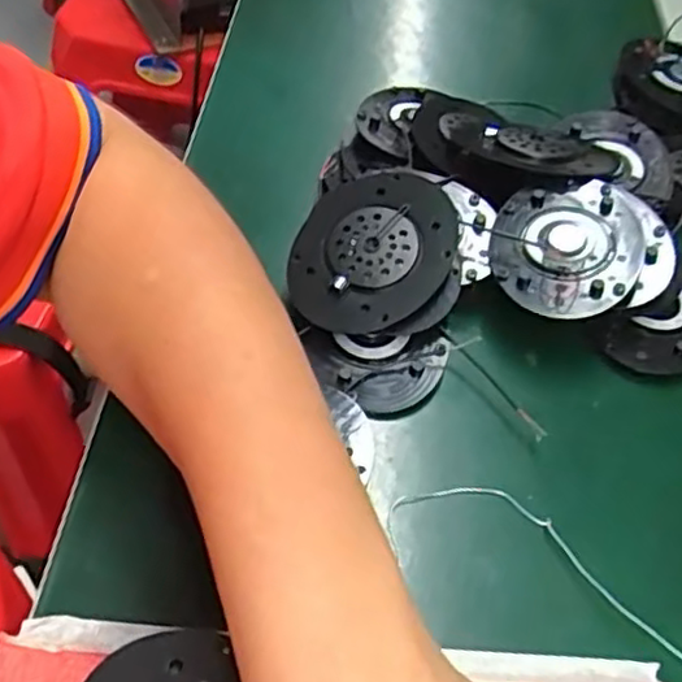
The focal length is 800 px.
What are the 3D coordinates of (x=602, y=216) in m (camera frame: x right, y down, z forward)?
(0.123, -0.059, 0.378)

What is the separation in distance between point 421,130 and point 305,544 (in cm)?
30.0

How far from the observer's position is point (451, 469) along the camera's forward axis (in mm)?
333

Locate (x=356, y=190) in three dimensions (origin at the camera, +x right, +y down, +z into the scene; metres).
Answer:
(0.007, -0.072, 0.378)

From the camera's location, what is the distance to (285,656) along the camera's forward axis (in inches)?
7.21

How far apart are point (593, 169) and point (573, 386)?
0.382ft

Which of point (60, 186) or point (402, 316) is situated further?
point (402, 316)

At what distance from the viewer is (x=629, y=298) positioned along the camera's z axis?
1.168 ft

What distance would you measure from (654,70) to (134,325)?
1.252 ft

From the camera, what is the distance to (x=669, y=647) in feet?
0.952

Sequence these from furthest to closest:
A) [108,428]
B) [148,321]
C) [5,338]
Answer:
[5,338] > [108,428] > [148,321]

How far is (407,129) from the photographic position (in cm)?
44.4

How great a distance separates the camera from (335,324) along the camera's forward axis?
35.5 cm

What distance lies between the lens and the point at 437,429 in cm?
34.8

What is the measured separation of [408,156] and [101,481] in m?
0.228

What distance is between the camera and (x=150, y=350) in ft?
0.806

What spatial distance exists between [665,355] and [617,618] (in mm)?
130

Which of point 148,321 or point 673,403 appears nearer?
point 148,321

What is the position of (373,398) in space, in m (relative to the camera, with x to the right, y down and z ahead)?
(0.014, 0.025, 0.349)

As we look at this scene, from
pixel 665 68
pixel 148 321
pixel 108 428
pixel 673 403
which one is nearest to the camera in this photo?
pixel 148 321

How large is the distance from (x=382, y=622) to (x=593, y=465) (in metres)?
0.176

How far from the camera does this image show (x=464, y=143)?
0.423 m
